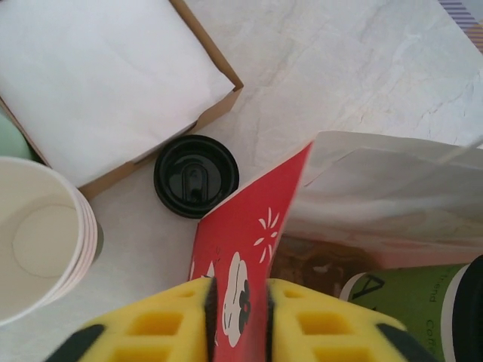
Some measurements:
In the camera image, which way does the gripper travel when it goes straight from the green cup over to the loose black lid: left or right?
left

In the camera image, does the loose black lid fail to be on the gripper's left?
no

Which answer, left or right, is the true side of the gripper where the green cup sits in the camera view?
right

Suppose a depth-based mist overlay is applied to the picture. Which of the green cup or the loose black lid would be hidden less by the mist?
the green cup

